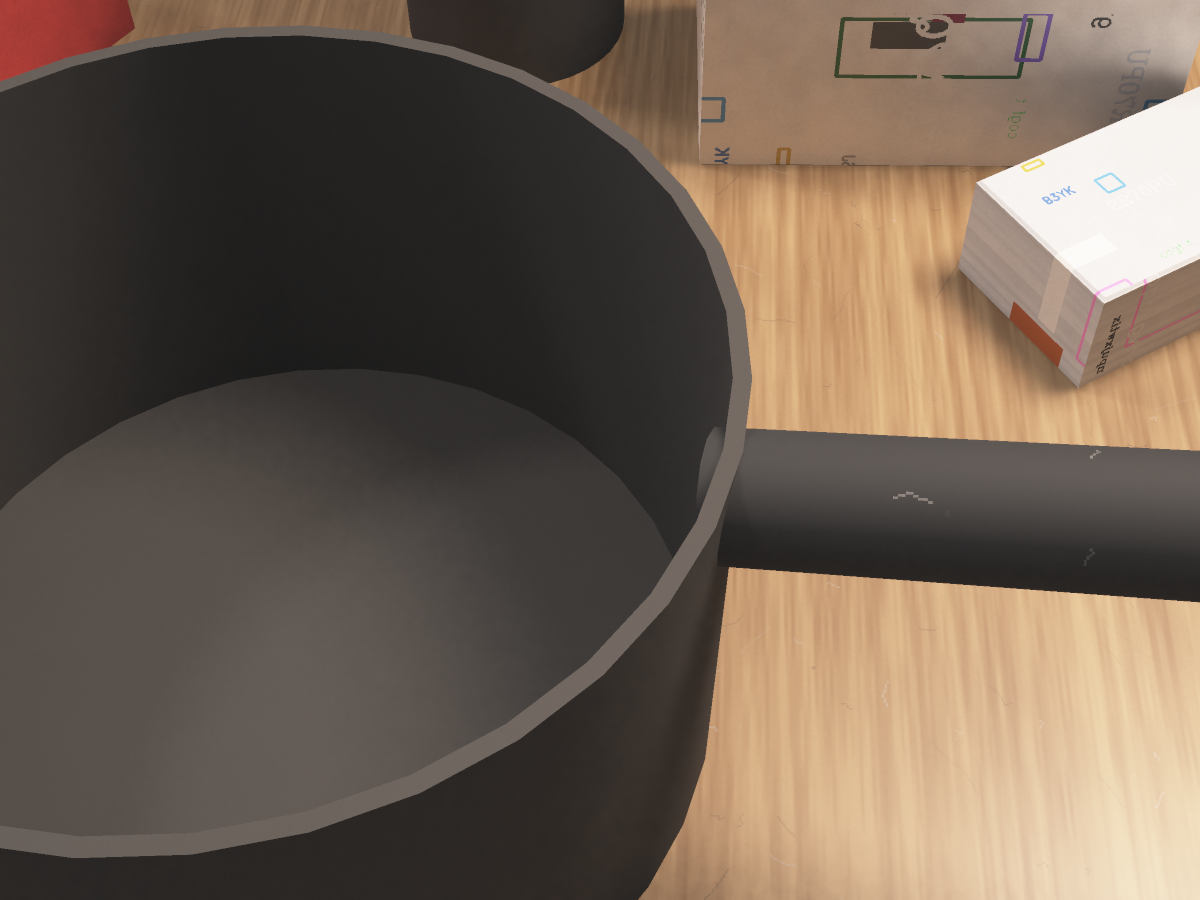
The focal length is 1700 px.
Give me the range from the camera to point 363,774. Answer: 0.324 m.
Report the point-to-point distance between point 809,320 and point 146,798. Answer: 0.185 m.
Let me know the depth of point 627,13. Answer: 0.477 m.
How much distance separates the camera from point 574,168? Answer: 0.316 m.
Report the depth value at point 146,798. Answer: 0.321 m.
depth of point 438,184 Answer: 0.341 m.
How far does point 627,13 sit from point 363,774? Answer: 0.246 m.
